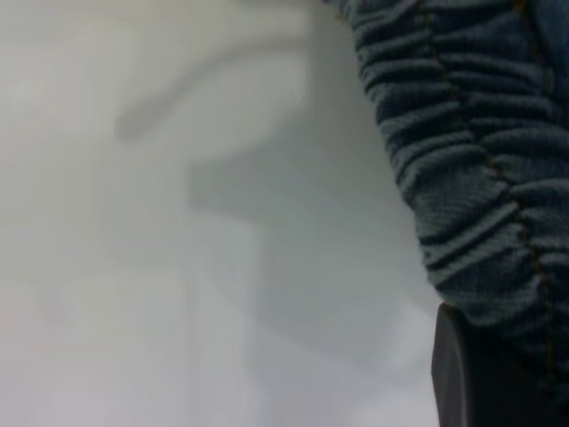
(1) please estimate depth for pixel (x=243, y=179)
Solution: 21.2 cm
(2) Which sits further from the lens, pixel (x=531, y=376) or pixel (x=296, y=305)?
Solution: pixel (x=296, y=305)
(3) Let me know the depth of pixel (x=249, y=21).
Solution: 19.8 cm
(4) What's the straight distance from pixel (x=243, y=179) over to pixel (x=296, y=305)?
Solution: 5.5 cm
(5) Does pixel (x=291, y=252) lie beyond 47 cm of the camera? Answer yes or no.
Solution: no
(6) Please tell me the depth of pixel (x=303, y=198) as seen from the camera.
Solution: 21.3 cm
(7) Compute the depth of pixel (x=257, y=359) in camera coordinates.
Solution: 22.4 cm
